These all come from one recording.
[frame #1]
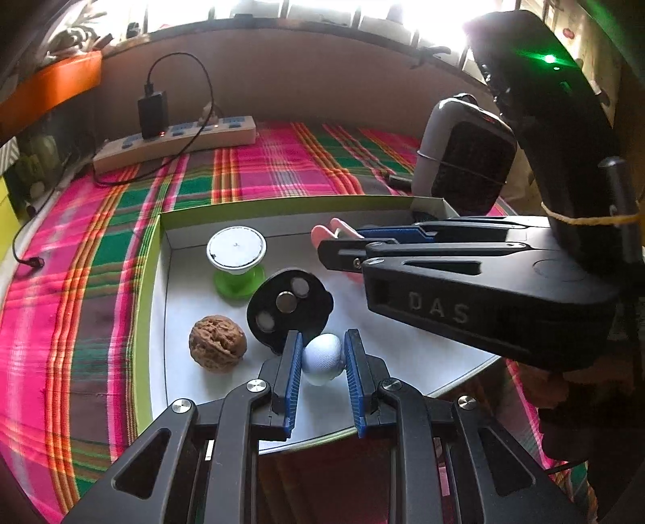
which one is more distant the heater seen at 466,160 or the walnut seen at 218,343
The heater.
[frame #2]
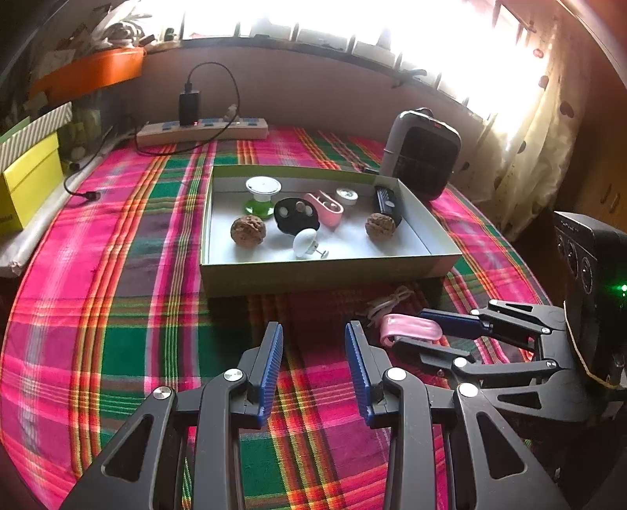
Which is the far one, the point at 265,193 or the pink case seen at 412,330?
The point at 265,193.
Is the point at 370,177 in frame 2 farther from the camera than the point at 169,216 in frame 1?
Yes.
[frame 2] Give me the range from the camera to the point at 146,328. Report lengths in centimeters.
~13.4 cm.
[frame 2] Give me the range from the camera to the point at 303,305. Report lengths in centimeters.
~17.9 cm.
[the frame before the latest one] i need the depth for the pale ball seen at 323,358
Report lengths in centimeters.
~10.5 cm.
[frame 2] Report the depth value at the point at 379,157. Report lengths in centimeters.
~48.1 cm.
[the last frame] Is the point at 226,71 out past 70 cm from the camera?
No.
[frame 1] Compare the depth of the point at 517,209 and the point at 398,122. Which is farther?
The point at 517,209.
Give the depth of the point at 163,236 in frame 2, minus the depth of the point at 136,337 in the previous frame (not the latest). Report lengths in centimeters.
10.9 cm.
